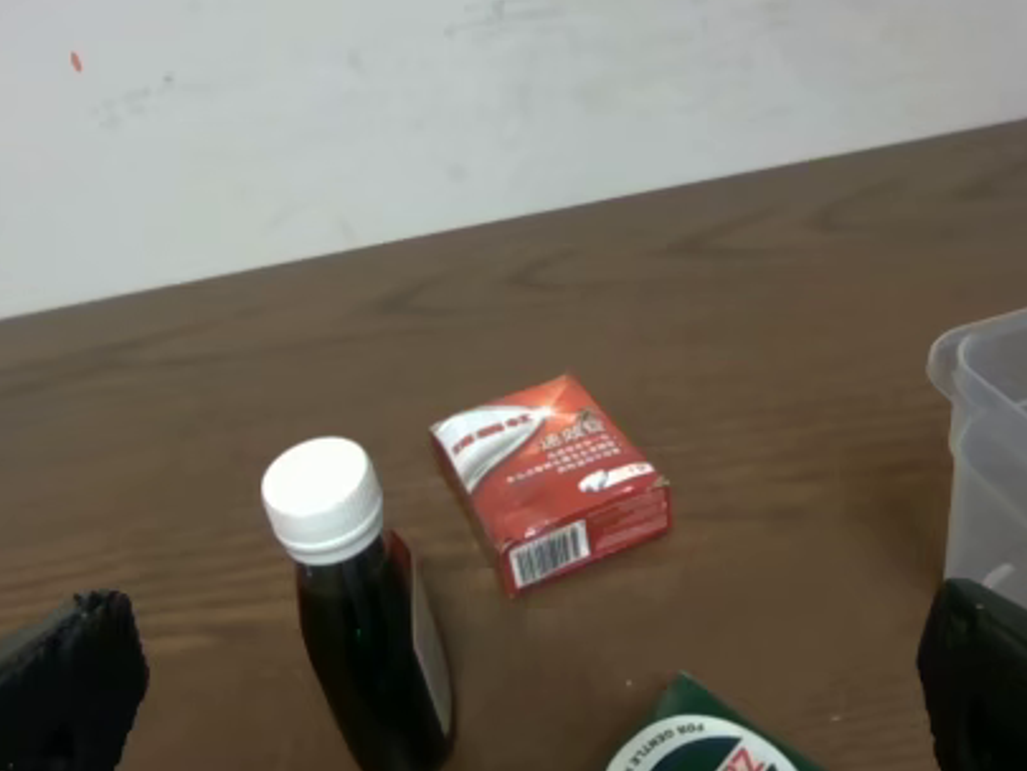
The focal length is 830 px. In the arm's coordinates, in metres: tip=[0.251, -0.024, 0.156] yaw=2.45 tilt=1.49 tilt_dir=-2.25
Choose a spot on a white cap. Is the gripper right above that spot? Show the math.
White cap: at (320, 488)
Spot straight below the gripper: below the image
Gap right in the image ≈ -0.060 m
Gap up in the image ≈ 0.104 m
Image right, in the arm's axes = (cos(yaw), sin(yaw)) = (cos(2.45), sin(2.45)) = (-0.770, 0.638)
Image up, in the arm's axes = (-sin(yaw), cos(yaw)) = (-0.638, -0.770)
Move = gap right * image right + gap up * image up = -0.060 * (-0.770, 0.638) + 0.104 * (-0.638, -0.770) = (-0.020, -0.118) m
Target = tip + move = (0.251, -0.024) + (-0.020, -0.118) = (0.231, -0.142) m
Distance to move = sqrt((-0.020)^2 + (-0.118)^2) = 0.120 m
Lined up (within 0.02 m)? 0.120 >= 0.02, so no
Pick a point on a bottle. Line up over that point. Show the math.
Bottle: at (371, 640)
Spot straight below the gripper: below the image
Gap right in the image ≈ -0.054 m
Gap up in the image ≈ 0.090 m
Image right, in the arm's axes = (cos(yaw), sin(yaw)) = (cos(2.45), sin(2.45)) = (-0.770, 0.638)
Image up, in the arm's axes = (-sin(yaw), cos(yaw)) = (-0.638, -0.770)
Move = gap right * image right + gap up * image up = -0.054 * (-0.770, 0.638) + 0.090 * (-0.638, -0.770) = (-0.016, -0.104) m
Target = tip + move = (0.251, -0.024) + (-0.016, -0.104) = (0.235, -0.128) m
Distance to move = sqrt((-0.016)^2 + (-0.104)^2) = 0.105 m
Lined up to begin with (within 0.02 m)? 0.105 >= 0.02, so no
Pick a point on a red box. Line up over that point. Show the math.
Red box: at (559, 485)
Spot straight below the gripper: below the image
Gap right in the image ≈ 0.000 m
Gap up in the image ≈ 0.179 m
Image right, in the arm's axes = (cos(yaw), sin(yaw)) = (cos(2.45), sin(2.45)) = (-0.770, 0.638)
Image up, in the arm's axes = (-sin(yaw), cos(yaw)) = (-0.638, -0.770)
Move = gap right * image right + gap up * image up = 0.000 * (-0.770, 0.638) + 0.179 * (-0.638, -0.770) = (-0.114, -0.138) m
Target = tip + move = (0.251, -0.024) + (-0.114, -0.138) = (0.137, -0.162) m
Distance to move = sqrt((-0.114)^2 + (-0.138)^2) = 0.179 m
Lined up to begin with (within 0.02 m)? 0.179 >= 0.02, so no
